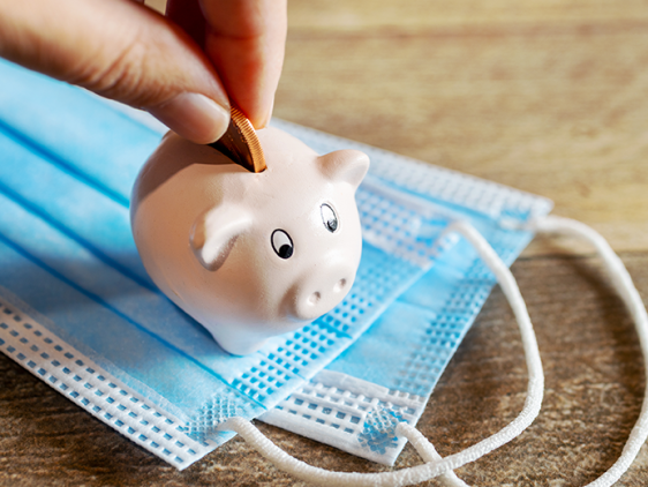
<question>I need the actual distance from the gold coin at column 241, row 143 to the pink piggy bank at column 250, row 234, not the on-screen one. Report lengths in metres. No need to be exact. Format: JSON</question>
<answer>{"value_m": 0.02}</answer>
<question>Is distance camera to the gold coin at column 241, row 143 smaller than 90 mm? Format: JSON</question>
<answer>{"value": false}</answer>
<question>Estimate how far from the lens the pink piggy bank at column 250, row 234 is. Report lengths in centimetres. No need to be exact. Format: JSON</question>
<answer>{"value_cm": 20}</answer>
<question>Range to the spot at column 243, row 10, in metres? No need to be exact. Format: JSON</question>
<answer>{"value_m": 0.21}</answer>
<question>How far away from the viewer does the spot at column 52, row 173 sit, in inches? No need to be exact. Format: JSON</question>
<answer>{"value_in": 10}</answer>
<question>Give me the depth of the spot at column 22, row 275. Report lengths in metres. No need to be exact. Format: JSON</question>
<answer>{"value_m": 0.24}</answer>
